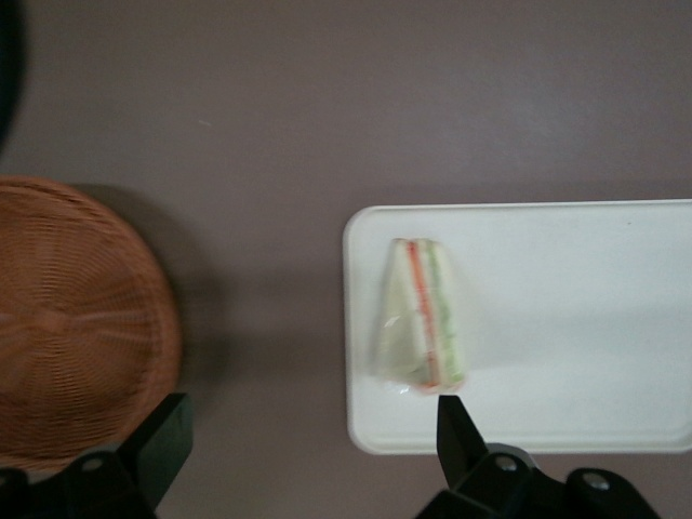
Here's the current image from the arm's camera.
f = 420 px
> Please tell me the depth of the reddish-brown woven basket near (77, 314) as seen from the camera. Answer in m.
Roughly 0.434 m.
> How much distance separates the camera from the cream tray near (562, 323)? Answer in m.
That's 0.429 m.
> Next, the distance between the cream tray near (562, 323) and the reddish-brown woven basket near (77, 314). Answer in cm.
Somewhere around 50.3 cm.
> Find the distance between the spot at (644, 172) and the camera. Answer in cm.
40.4 cm, roughly.
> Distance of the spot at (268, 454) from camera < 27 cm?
no
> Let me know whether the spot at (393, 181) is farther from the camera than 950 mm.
no
